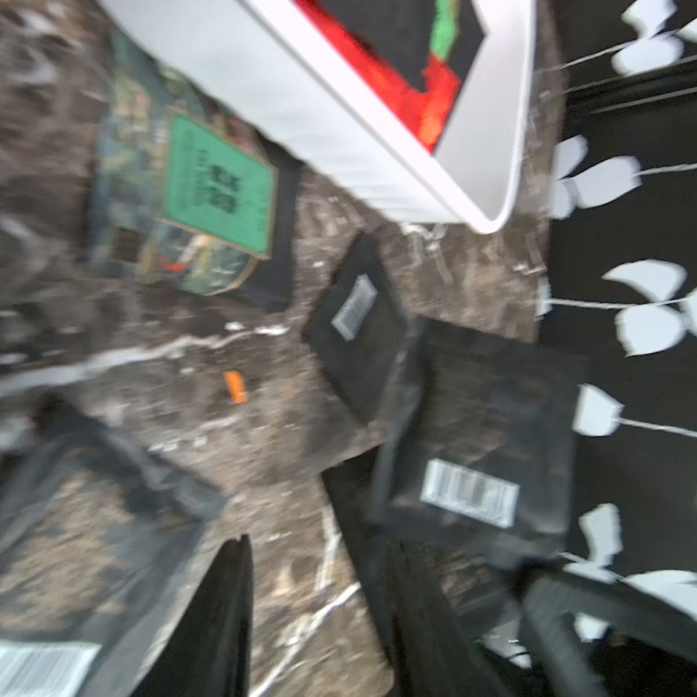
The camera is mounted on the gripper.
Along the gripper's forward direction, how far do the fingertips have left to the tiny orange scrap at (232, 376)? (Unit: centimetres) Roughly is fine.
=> roughly 8 centimetres
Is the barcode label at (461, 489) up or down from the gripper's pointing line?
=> down
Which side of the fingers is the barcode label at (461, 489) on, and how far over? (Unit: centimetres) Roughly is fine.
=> 5 centimetres right
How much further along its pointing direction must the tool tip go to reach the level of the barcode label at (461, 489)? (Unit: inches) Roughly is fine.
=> roughly 2 inches
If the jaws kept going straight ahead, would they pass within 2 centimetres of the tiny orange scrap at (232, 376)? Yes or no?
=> no
